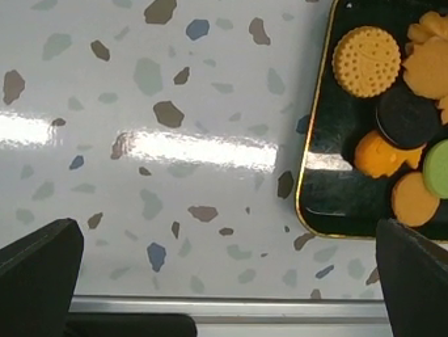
[request] Compared with panning left, does panning the camera right carry more or less chance of the orange cookie at (434, 70) blocking the middle of the view?
[reply] more
[request] Would the test x > width / 2 evaluate to true for the dark round at (408, 116)?
[reply] yes
[request] If the picture stays fixed, which way must the frame move to put the dark round at (408, 116) in the centre, right or left?
[reply] right
